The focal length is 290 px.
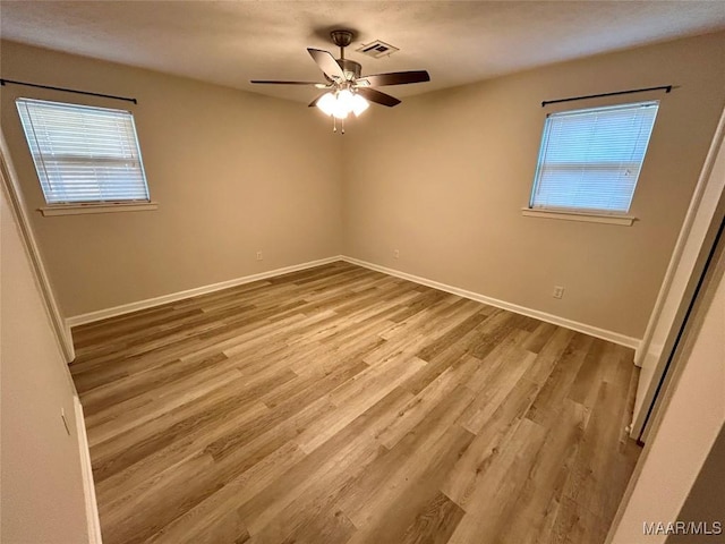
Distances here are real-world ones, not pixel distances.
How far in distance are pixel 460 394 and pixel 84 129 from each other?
4.00m

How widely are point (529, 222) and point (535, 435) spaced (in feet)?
6.96

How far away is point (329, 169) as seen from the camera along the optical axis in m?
4.64

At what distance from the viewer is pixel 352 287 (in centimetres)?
399

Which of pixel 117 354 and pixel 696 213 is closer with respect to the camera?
pixel 696 213

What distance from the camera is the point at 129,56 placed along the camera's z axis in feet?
8.31

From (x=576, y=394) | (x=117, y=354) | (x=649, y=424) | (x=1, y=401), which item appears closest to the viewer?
(x=1, y=401)

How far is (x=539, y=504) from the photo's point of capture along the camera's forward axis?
4.40 ft

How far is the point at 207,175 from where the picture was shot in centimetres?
346

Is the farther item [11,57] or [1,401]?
[11,57]

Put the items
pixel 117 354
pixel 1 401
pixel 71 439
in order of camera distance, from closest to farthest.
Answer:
pixel 1 401 < pixel 71 439 < pixel 117 354

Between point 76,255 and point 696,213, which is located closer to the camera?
point 696,213

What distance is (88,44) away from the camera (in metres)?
2.31

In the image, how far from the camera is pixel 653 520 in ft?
2.03

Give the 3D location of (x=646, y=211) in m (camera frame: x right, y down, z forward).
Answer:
(2.35, -0.50, 2.38)

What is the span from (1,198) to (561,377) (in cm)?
332

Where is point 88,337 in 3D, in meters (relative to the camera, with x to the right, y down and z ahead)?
(-2.54, 0.61, 2.67)

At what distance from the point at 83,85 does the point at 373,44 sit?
2.63 m

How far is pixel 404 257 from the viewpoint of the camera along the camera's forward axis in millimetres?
4297

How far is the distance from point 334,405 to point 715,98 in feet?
11.1

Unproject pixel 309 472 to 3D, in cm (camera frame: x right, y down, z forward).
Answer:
(-27, 103, 148)

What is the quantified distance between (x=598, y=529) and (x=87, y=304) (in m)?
4.25

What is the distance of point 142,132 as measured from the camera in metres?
2.95
